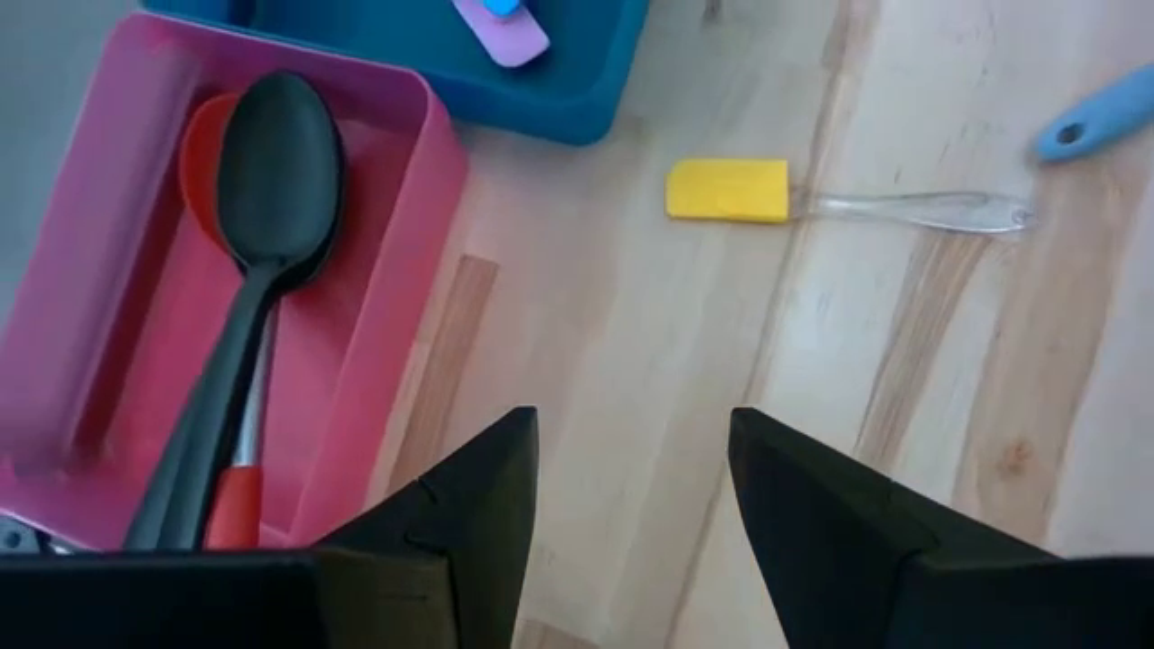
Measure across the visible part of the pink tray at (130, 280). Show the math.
True span: about 19.9 cm
Edges: (38, 243), (406, 359)
Apparent span = sqrt((406 - 38)^2 + (359 - 243)^2) = 386 px
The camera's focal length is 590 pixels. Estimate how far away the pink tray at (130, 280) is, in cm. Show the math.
Distance from the camera = focal length * true span / apparent span = 590 * 19.9 / 386 = 30.4 cm
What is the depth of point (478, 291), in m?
0.32
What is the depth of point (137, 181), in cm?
32.6
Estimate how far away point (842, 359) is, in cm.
28.1
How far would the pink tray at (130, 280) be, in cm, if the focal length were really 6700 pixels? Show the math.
Distance from the camera = focal length * true span / apparent span = 6700 * 19.9 / 386 = 345.4 cm
